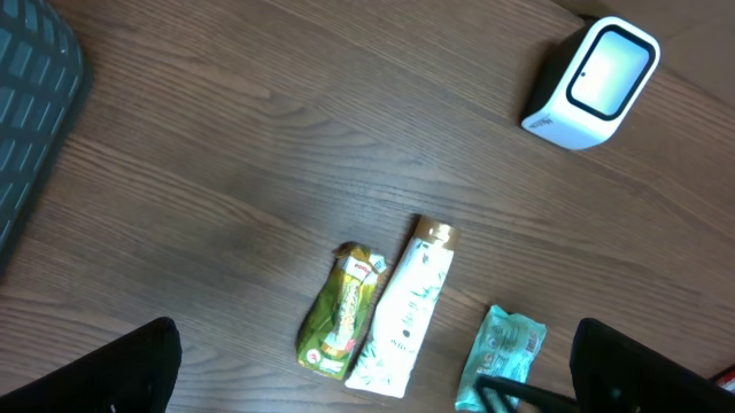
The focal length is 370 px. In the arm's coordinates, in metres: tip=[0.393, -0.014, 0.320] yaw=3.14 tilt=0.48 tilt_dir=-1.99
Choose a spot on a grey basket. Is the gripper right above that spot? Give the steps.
Grey basket: pixel (44, 73)
Going straight down, the gripper lands at: (306, 232)
Error right in the image ~ -0.213 m
Error up in the image ~ 0.135 m
Image right, in the arm's axes = (cos(yaw), sin(yaw)) = (cos(3.14), sin(3.14)) = (-1.000, 0.002)
Image up, in the arm's axes = (-sin(yaw), cos(yaw)) = (-0.002, -1.000)
Move = error right * image right + error up * image up = -0.213 * (-1.000, 0.002) + 0.135 * (-0.002, -1.000) = (0.213, -0.135) m
New position = tip + move = (0.393, -0.014) + (0.213, -0.135) = (0.606, -0.149) m
Length of the move = sqrt(0.213**2 + (-0.135)**2) = 0.252 m
Lined up (within 0.02 m)? 0.252 >= 0.02, so no
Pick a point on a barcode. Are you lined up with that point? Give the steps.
Barcode: pixel (532, 334)
Going straight down, the gripper lands at: (306, 232)
Error right in the image ~ 0.270 m
Error up in the image ~ -0.125 m
Image right, in the arm's axes = (cos(yaw), sin(yaw)) = (cos(3.14), sin(3.14)) = (-1.000, 0.002)
Image up, in the arm's axes = (-sin(yaw), cos(yaw)) = (-0.002, -1.000)
Move = error right * image right + error up * image up = 0.270 * (-1.000, 0.002) + (-0.125) * (-0.002, -1.000) = (-0.270, 0.126) m
New position = tip + move = (0.393, -0.014) + (-0.270, 0.126) = (0.123, 0.112) m
Length of the move = sqrt((-0.270)**2 + 0.126**2) = 0.298 m
Lined up (within 0.02 m)? 0.298 >= 0.02, so no
